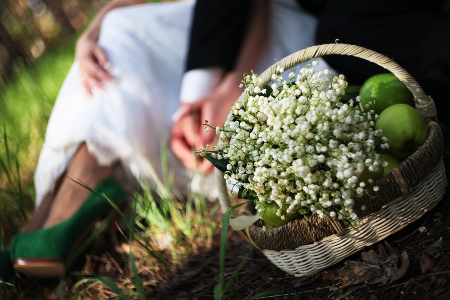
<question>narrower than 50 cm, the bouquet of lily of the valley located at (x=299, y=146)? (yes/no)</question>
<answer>Yes</answer>
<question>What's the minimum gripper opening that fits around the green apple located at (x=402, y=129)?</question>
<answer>7 cm</answer>
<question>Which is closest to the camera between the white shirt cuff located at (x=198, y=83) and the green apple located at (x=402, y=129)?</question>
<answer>The green apple</answer>
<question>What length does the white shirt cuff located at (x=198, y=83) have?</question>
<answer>10 cm</answer>
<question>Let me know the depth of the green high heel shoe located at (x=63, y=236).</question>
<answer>92 cm</answer>
